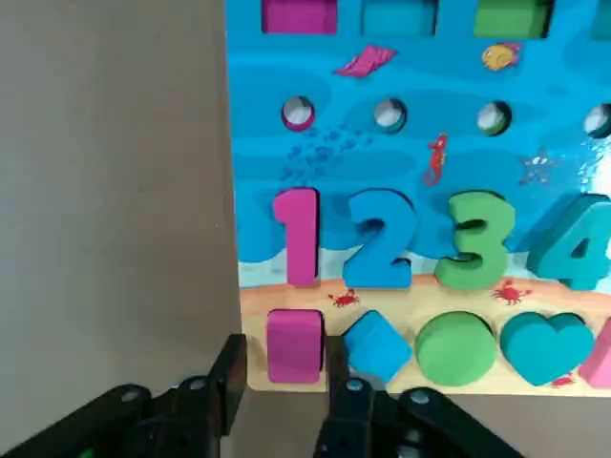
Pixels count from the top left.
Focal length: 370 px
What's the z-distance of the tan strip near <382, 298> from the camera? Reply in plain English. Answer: 15.1 centimetres, roughly.
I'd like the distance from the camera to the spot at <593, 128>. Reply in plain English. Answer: 13.0 centimetres from the camera.
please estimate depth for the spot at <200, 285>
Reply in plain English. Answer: Its depth is about 16.0 centimetres.
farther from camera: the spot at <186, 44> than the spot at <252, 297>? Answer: no
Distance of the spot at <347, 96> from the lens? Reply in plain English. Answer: 12.5 centimetres from the camera.
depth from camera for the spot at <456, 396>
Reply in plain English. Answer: The spot at <456, 396> sits about 17.3 centimetres away.
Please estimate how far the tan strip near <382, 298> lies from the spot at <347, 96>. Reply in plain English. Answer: It's about 7.9 centimetres.
